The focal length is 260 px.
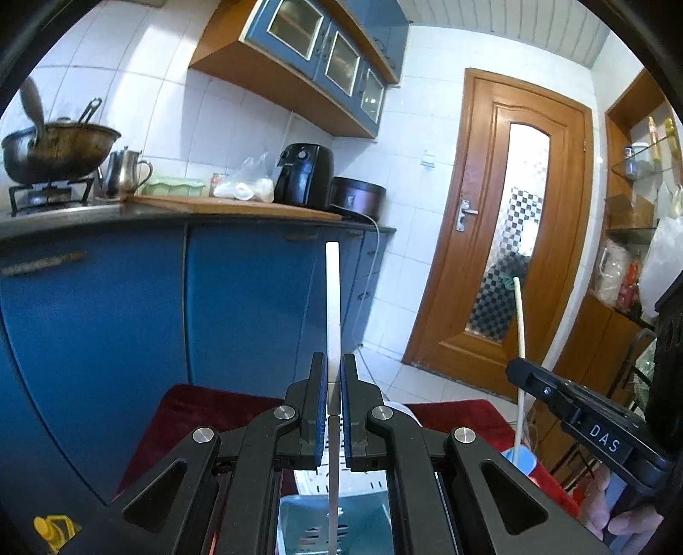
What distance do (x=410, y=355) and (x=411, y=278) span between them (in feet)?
1.610

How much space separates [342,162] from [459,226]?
2.712 ft

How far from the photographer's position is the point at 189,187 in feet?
2.498

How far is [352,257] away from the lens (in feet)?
3.714

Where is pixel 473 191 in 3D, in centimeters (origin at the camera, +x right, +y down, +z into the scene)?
(75.7, -55.6, 123.9)

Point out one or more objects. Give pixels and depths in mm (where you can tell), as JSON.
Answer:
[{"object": "wooden door", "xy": [478, 238], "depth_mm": 1284}, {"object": "cream stick", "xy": [521, 324]}, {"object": "flat white utensil", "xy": [332, 298], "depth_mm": 128}, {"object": "blue cabinets", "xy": [107, 307]}, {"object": "light blue basket", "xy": [372, 525]}]

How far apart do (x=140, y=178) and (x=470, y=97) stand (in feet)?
5.526

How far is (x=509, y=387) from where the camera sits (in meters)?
1.303

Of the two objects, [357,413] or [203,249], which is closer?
[357,413]

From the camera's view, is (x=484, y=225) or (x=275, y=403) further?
(x=484, y=225)

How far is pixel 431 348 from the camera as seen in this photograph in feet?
4.995

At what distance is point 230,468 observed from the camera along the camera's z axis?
0.205ft

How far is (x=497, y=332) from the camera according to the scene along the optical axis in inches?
52.38

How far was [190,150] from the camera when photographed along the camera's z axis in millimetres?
782

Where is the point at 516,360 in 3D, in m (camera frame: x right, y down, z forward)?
(0.128, 0.049, 0.151)

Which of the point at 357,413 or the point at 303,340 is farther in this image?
the point at 303,340

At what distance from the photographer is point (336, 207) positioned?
1.304 meters

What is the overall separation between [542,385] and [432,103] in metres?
1.675
